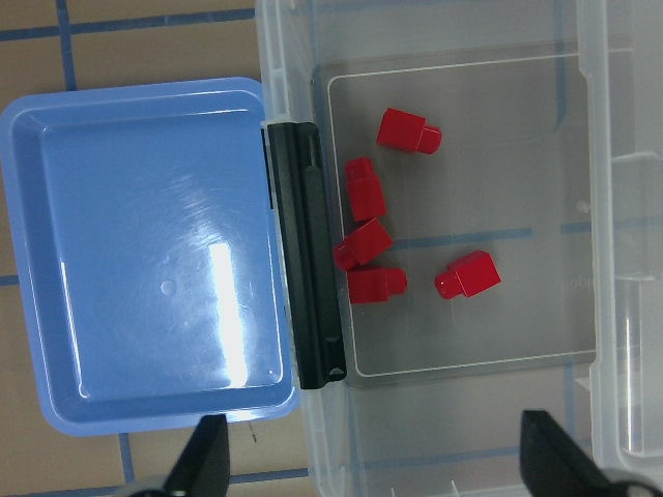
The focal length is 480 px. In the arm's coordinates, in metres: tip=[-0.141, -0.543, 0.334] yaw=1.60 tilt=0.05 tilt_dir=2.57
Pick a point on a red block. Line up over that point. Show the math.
Red block: at (470, 274)
Where the gripper would land: (339, 284)
Offset right in the image: about 0.125 m
Offset up in the image: about 0.011 m
Image right, in the arm's axes = (cos(yaw), sin(yaw)) = (cos(1.60), sin(1.60)) = (-0.029, 1.000)
Image up, in the arm's axes = (-sin(yaw), cos(yaw)) = (-1.000, -0.029)
Move = offset right * image right + offset up * image up = 0.125 * (-0.029, 1.000) + 0.011 * (-1.000, -0.029) = (-0.015, 0.125) m
New position = tip + move = (-0.141, -0.543) + (-0.015, 0.125) = (-0.156, -0.418) m
Distance to move = sqrt((-0.015)^2 + 0.125^2) = 0.126 m
Lined up already (within 0.02 m)? 0.126 >= 0.02, so no
